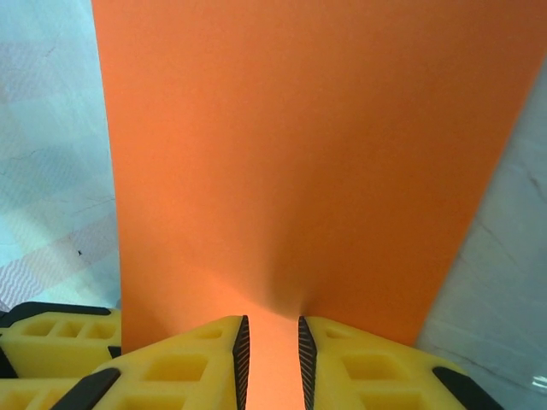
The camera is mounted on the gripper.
What's the as-the-crow-flies distance from the paper at (299, 145) to the spot at (92, 318)? Give it in centimetres. Roughly 12.6 cm in a straight line.
Compare the paper at (299, 145) with the spot at (49, 45): which one is closer to the camera? I'd say the paper at (299, 145).
depth from camera for the spot at (241, 164)
Give it in centimetres. The depth is 8.0 cm.
What's farther from the viewpoint: the spot at (146, 30) or the spot at (92, 318)? The spot at (92, 318) sits farther back.
